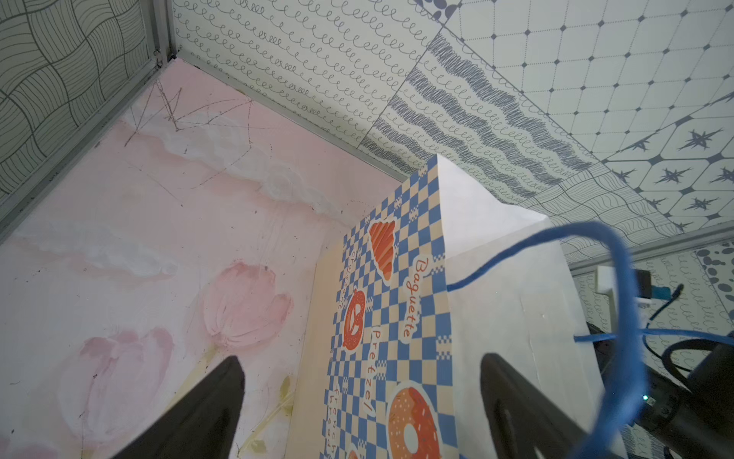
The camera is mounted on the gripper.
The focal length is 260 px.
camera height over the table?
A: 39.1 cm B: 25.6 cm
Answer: A
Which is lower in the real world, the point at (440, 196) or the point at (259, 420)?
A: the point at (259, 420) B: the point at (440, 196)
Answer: A
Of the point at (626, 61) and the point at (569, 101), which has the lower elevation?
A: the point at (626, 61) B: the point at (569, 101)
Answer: B
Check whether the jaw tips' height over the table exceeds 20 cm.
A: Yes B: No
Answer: A
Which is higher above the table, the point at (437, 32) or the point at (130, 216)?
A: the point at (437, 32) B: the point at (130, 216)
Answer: A
